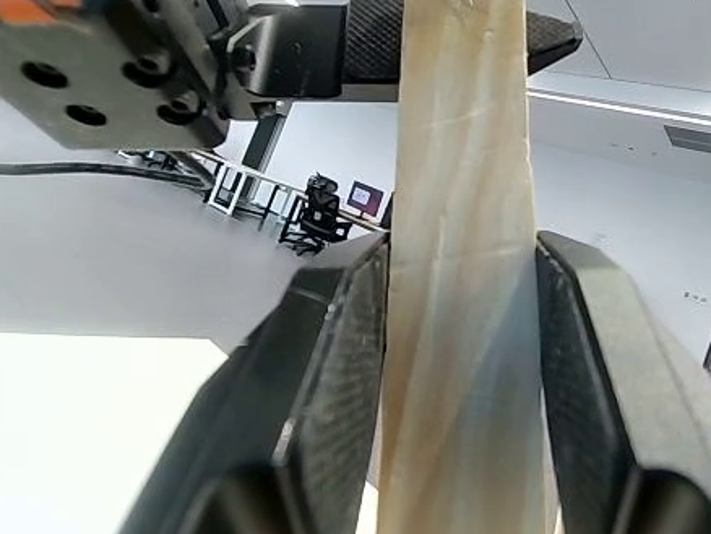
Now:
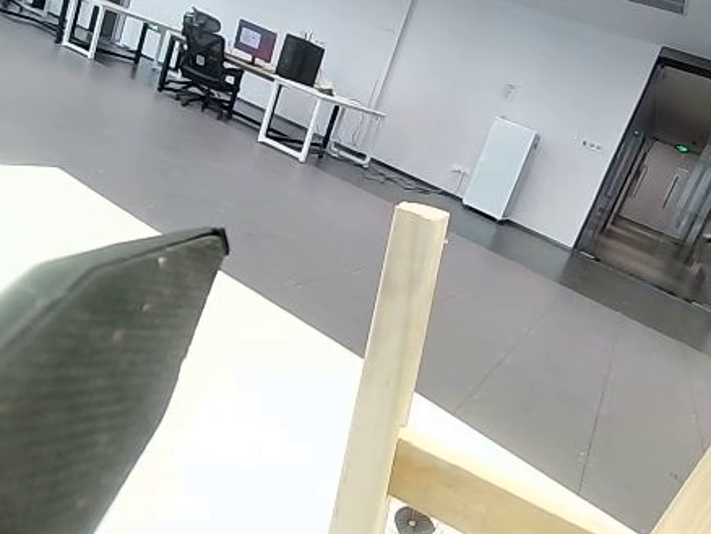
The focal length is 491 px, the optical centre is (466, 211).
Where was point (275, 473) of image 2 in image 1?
out of view
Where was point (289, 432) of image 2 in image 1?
out of view
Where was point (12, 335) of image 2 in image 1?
on the gripper
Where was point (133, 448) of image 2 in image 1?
on the gripper
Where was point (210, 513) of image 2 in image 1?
out of view
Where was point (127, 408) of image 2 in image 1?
on the gripper
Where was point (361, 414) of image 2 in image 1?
out of view
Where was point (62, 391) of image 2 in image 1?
on the gripper
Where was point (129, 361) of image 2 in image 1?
on the gripper
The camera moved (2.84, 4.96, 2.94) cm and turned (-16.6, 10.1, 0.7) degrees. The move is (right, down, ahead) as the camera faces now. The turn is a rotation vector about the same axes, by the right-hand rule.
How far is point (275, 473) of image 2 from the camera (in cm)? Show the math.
In image 1: out of view, so can't triangulate
Depth by eye ≈ 33.6 cm
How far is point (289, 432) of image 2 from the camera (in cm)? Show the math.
In image 1: out of view, so can't triangulate
Depth by eye ≈ 37.8 cm
